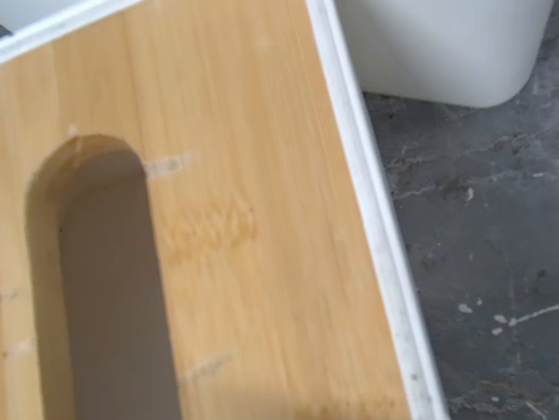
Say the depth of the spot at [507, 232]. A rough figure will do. Its depth is about 12 cm.
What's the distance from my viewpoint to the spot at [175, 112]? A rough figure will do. I'd say 11 cm.
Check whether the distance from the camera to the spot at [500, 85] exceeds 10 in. no
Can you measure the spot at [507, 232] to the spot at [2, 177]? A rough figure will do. The distance is about 13 cm.
